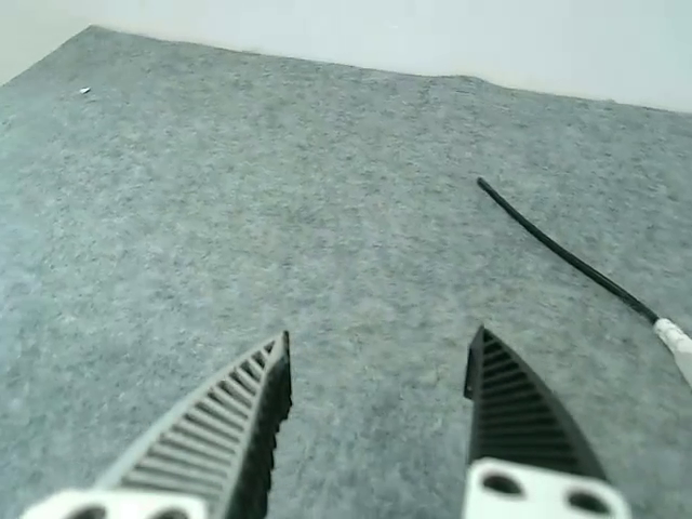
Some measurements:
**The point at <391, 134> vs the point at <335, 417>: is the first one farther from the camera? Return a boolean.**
true

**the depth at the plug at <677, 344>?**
~219 mm

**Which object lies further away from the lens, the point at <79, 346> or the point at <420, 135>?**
the point at <420, 135>

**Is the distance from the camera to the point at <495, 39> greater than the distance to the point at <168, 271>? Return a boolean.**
true

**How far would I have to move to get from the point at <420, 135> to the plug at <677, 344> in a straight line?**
~204 mm

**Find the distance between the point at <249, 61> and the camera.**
~429 mm

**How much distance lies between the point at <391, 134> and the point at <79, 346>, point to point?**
~238 mm

